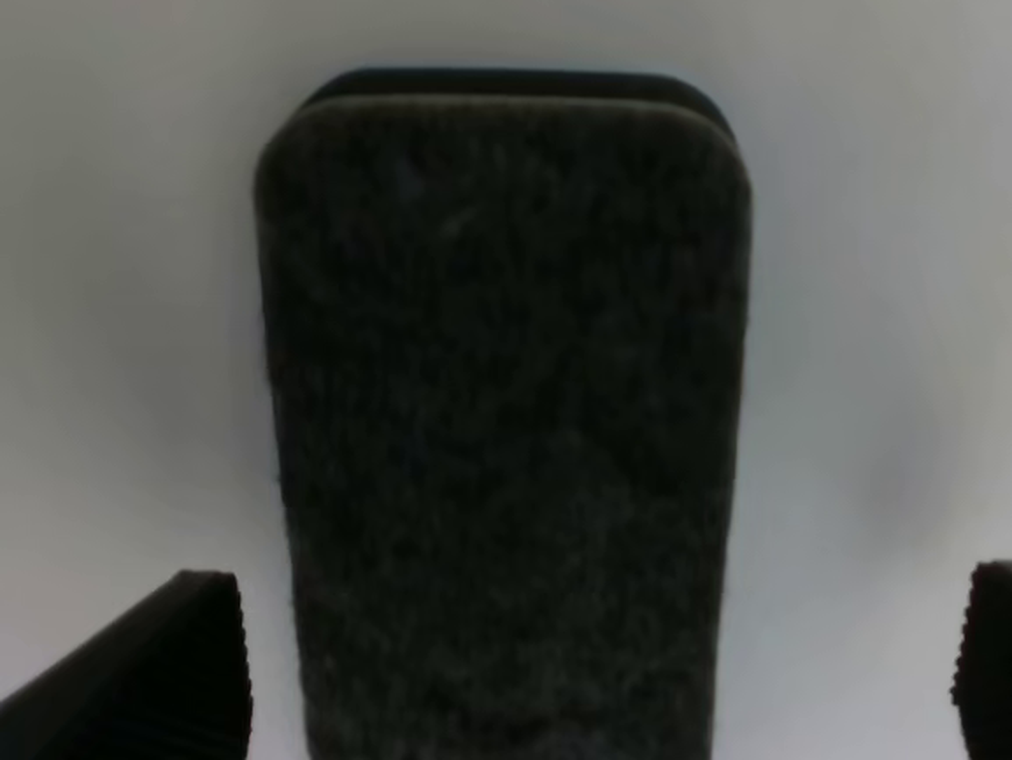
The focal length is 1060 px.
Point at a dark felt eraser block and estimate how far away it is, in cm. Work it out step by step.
Pixel: (498, 425)
Opposite edges: (274, 414), (737, 414)
Size in the image = 737 - 274 = 463 px
Physical size ≈ 4.7 cm
Depth = focal length · physical size / size in the image = 1060 · 4.7 / 463 = 10.8 cm
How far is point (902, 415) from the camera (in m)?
0.116
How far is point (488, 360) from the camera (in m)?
0.104
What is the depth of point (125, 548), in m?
0.129
